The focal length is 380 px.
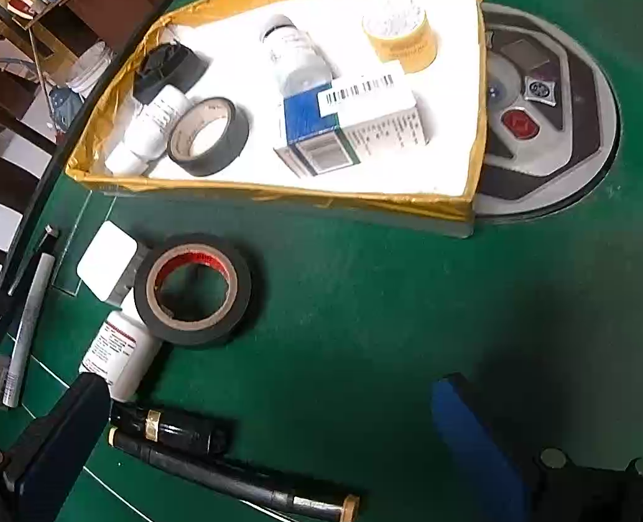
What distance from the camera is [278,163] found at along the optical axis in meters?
0.224

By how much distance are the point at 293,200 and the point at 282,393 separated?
93mm

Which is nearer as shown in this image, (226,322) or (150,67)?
(226,322)

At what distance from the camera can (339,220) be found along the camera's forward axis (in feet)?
0.662

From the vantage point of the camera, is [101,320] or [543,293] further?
[101,320]

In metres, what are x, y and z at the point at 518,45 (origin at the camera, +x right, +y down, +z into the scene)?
(0.139, -0.144, 0.205)

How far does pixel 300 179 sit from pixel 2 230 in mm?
2530

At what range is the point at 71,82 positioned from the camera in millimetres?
1476

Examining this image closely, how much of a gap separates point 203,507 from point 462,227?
0.191m

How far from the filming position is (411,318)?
0.171m

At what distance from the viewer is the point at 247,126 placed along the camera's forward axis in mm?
242

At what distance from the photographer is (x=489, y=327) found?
0.518ft

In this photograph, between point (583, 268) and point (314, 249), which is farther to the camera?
point (314, 249)

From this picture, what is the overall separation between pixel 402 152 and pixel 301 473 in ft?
0.556

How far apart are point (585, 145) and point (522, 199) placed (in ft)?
0.188

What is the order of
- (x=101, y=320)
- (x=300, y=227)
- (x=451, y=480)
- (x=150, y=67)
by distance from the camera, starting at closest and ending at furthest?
(x=451, y=480) → (x=300, y=227) → (x=101, y=320) → (x=150, y=67)

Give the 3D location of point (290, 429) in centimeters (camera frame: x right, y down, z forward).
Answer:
(-1.3, 8.0, 16.9)

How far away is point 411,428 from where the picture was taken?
152 millimetres

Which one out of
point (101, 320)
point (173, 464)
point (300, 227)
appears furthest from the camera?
point (101, 320)

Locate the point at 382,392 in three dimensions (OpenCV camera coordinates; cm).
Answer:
(2.8, 5.8, 16.3)

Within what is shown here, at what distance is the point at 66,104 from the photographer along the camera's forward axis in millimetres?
1563

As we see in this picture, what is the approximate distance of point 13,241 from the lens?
1.028 feet

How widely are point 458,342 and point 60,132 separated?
233.4 cm
